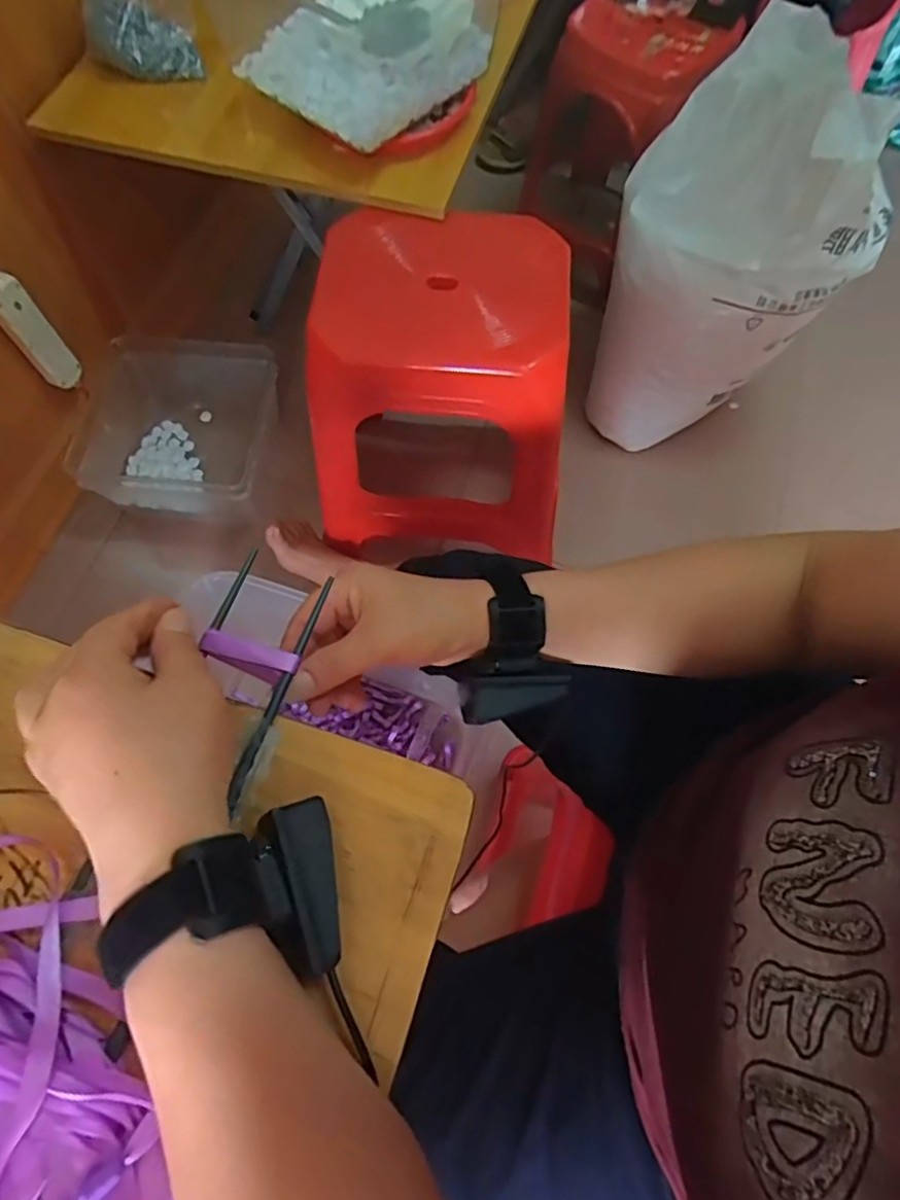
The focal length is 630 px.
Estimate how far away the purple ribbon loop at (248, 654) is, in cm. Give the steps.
Edge pixels: (199, 642), (293, 672)
Physical size: about 5.3 cm
Apparent size = sqrt((293 - 199)^2 + (672 - 642)^2) = 99 px
Depth = focal length * physical size / apparent size = 630 * 5.3 / 99 = 33.7 cm
